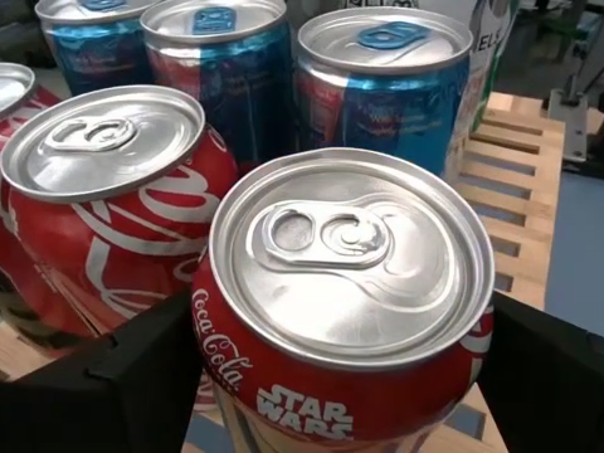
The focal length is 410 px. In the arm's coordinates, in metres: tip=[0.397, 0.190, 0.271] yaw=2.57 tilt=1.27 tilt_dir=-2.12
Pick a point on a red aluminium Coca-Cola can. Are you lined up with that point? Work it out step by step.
Red aluminium Coca-Cola can: pixel (346, 302)
Where the gripper would land if lowered straight down: (334, 301)
Error right in the image ≈ 0.002 m
Error up in the image ≈ -0.023 m
Image right, in the arm's axes = (cos(yaw), sin(yaw)) = (cos(2.57), sin(2.57)) = (-0.841, 0.541)
Image up, in the arm's axes = (-sin(yaw), cos(yaw)) = (-0.541, -0.841)
Move = error right · image right + error up · image up = 0.002 · (-0.841, 0.541) + (-0.023) · (-0.541, -0.841) = (0.011, 0.020) m
New position = tip + move = (0.397, 0.190) + (0.011, 0.020) = (0.408, 0.210) m
Length of the move = √(0.011² + 0.020²) = 0.023 m
Lined up (within 0.02 m)? 0.023 ≥ 0.02, so no
